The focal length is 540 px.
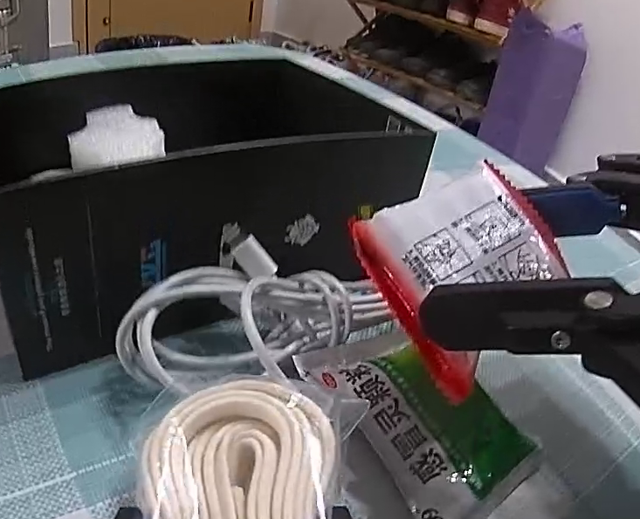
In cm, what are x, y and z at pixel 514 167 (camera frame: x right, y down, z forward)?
(16.9, -8.5, 44.3)

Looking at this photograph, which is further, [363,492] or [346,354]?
[346,354]

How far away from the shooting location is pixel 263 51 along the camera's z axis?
630mm

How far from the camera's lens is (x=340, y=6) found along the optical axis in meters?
2.182

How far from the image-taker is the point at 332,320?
0.596 feet

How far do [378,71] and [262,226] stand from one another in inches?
68.53

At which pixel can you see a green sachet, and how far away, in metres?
(431, 458), 0.157 metres

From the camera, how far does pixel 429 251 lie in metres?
0.158

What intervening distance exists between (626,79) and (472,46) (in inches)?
19.73

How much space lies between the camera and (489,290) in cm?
13.4

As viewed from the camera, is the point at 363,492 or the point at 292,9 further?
the point at 292,9

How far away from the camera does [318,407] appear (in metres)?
0.132

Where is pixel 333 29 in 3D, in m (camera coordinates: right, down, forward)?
(0.093, -1.040, 2.255)

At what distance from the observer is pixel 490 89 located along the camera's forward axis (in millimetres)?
1484

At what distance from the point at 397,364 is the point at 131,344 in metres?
0.090

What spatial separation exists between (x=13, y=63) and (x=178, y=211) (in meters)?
1.806

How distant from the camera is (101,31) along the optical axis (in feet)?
6.970

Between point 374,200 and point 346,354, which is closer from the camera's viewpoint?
point 346,354
